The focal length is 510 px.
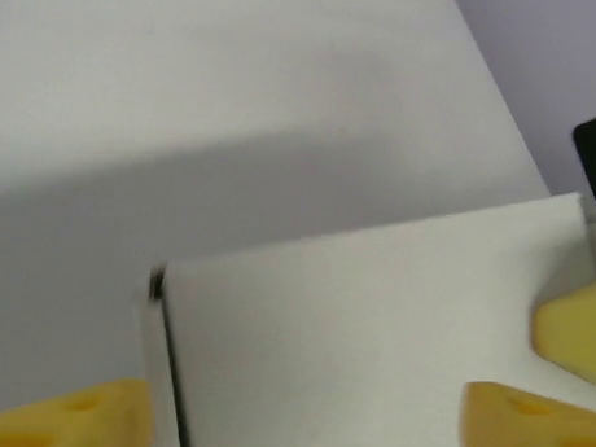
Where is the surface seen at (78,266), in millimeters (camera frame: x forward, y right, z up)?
(165, -72, -14)

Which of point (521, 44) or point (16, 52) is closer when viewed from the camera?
point (16, 52)

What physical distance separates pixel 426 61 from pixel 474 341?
1.273 ft

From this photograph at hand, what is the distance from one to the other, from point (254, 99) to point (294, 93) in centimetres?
3.7

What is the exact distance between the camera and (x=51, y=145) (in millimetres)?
174

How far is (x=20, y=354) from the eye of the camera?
0.14 metres

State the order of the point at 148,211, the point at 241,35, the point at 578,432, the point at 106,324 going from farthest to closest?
the point at 241,35 → the point at 148,211 → the point at 106,324 → the point at 578,432

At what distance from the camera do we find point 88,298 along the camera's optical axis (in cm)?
16.3

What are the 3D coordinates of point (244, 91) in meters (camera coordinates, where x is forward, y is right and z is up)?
(0.262, -0.028, 0.068)

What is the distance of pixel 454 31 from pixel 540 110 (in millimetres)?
165

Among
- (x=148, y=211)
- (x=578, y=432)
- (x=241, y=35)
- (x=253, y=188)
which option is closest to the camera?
(x=578, y=432)

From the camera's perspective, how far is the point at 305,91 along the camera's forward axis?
304mm

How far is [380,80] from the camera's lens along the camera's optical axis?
1.264 feet

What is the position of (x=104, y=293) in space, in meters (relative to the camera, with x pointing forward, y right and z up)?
(0.168, -0.064, -0.023)

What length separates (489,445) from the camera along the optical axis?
0.08 metres

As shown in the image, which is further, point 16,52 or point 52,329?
point 16,52

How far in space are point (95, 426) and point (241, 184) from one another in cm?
16.8

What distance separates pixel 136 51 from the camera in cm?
21.9

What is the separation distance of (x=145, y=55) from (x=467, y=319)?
17.3 centimetres

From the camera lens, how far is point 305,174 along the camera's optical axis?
0.893 ft

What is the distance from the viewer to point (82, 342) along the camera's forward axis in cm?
15.7

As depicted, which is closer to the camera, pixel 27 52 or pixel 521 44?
pixel 27 52

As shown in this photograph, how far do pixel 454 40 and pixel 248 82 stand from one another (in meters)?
0.38
